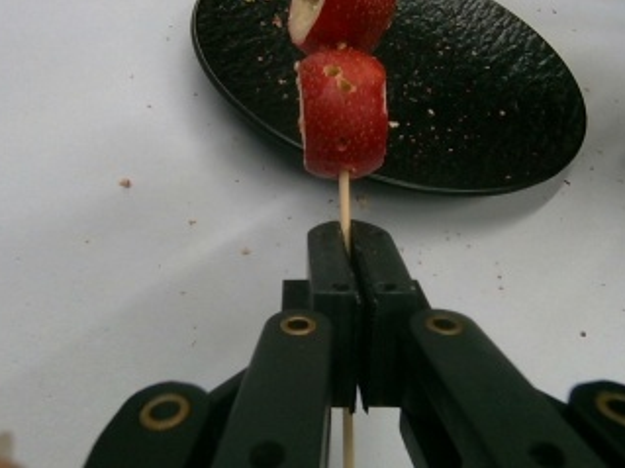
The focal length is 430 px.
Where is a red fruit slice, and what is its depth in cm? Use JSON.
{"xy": [341, 75], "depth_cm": 9.2}
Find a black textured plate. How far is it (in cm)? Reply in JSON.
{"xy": [482, 91], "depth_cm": 23.5}
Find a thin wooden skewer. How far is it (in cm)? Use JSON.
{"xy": [343, 173], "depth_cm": 10.1}
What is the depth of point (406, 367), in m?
0.074
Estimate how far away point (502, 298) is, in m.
0.168
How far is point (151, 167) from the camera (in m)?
0.177
